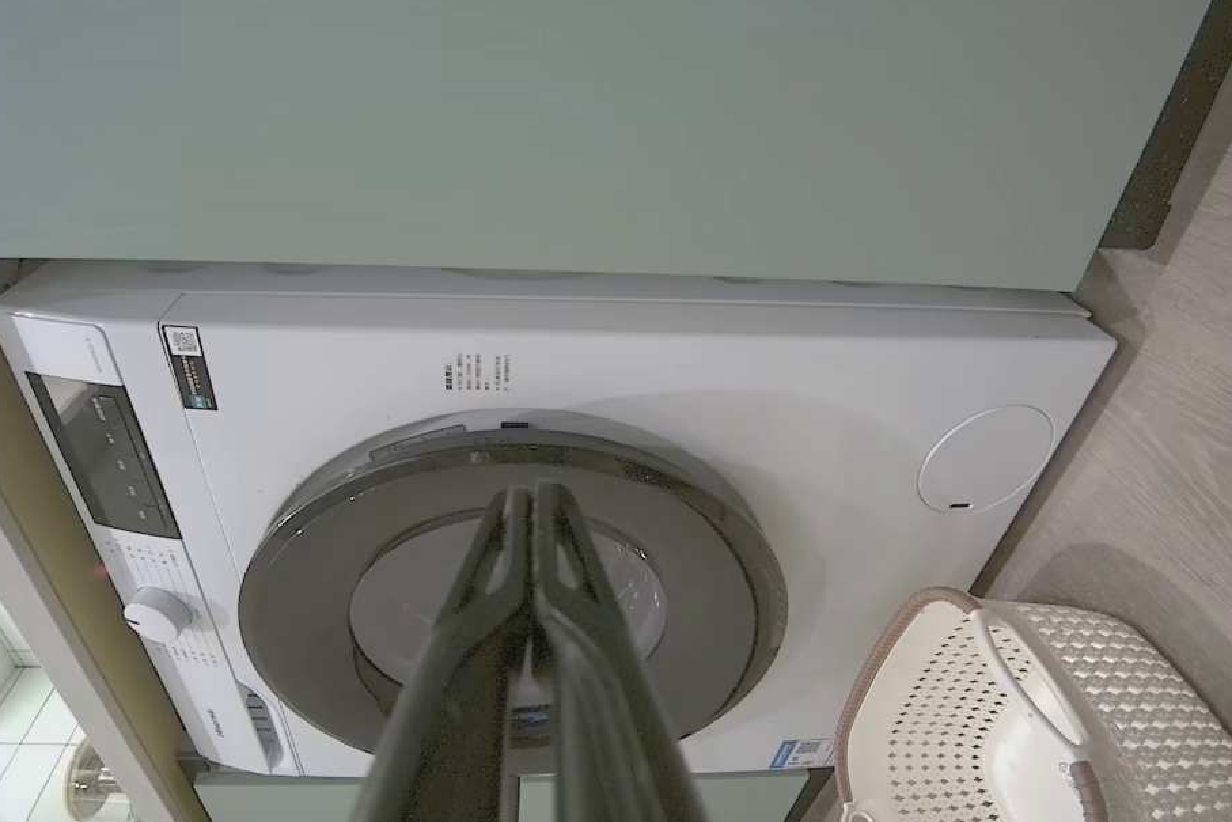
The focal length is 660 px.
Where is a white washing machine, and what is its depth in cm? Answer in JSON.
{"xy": [796, 432], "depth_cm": 50.3}
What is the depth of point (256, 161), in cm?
38.9
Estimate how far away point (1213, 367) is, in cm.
43.1
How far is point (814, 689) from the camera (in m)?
0.701
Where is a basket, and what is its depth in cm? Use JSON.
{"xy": [1075, 718], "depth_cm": 38.7}
